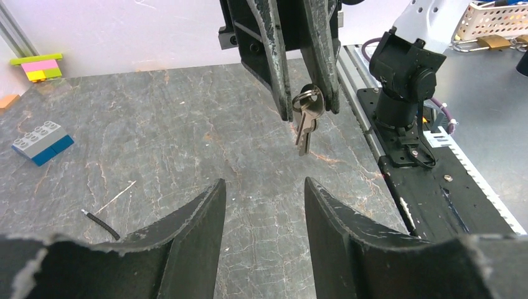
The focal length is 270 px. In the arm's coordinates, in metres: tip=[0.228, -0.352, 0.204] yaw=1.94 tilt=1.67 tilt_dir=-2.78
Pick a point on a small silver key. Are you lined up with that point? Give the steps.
Small silver key: at (309, 107)
Spot straight below the gripper: (284, 296)
Error right in the image ≈ 0.024 m
Error up in the image ≈ 0.001 m
Image right, in the arm's axes = (cos(yaw), sin(yaw)) = (cos(1.94), sin(1.94)) = (-0.361, 0.933)
Image up, in the arm's axes = (-sin(yaw), cos(yaw)) = (-0.933, -0.361)
Move = error right × image right + error up × image up = 0.024 × (-0.361, 0.933) + 0.001 × (-0.933, -0.361) = (-0.010, 0.022) m
Goal = tip + move = (0.228, -0.352) + (-0.010, 0.022) = (0.218, -0.330) m
Length of the move = √((-0.010)² + 0.022²) = 0.024 m
Lined up (within 0.02 m)? 0.024 ≥ 0.02, so no
